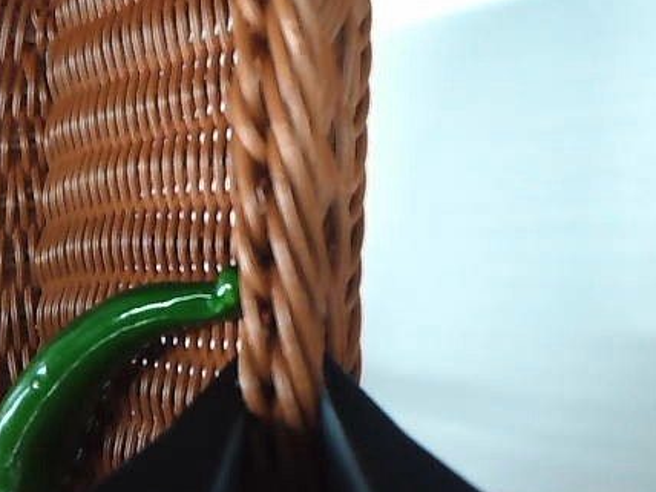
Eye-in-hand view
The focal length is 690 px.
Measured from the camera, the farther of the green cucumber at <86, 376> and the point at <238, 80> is the green cucumber at <86, 376>.
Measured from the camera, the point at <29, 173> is 247 mm away.
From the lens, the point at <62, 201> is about 239 mm away.
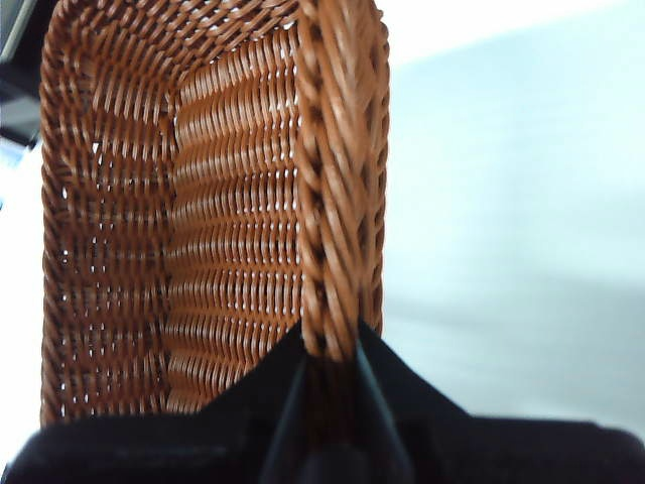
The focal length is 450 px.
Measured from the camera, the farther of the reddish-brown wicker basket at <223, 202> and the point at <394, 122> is the point at <394, 122>.
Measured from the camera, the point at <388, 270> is 317 mm away.
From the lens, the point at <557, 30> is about 302 mm away.
